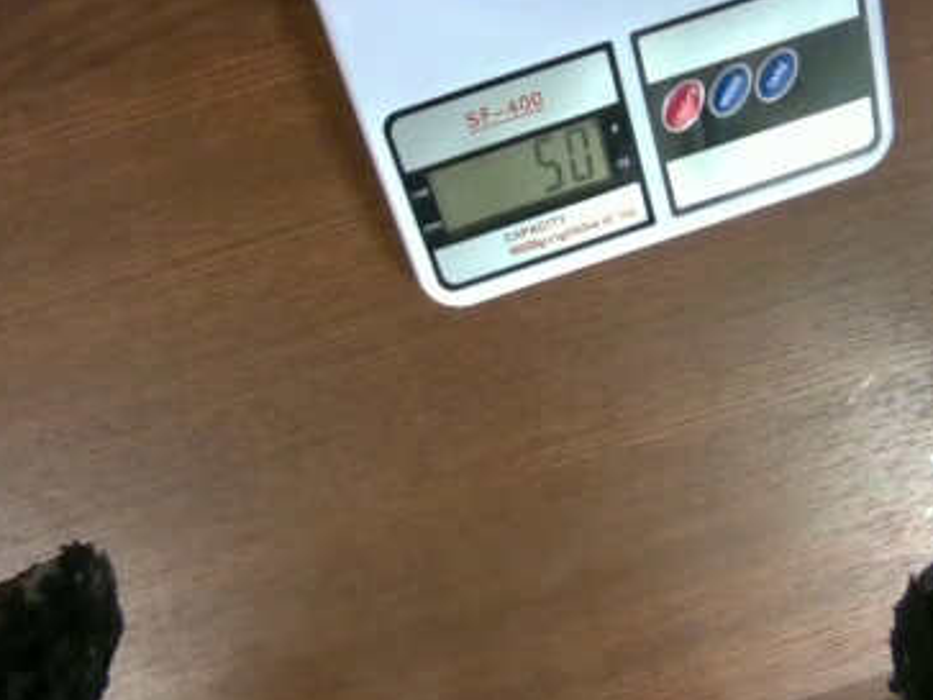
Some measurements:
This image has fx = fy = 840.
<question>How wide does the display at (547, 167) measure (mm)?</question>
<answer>19 millimeters.</answer>
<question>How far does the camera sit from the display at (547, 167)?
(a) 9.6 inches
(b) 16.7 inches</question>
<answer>a</answer>
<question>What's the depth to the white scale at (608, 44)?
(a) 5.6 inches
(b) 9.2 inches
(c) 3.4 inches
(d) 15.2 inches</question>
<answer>b</answer>
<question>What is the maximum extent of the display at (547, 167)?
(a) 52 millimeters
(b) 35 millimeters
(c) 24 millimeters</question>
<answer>a</answer>
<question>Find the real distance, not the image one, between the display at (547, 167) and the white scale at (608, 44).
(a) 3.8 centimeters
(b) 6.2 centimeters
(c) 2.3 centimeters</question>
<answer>a</answer>
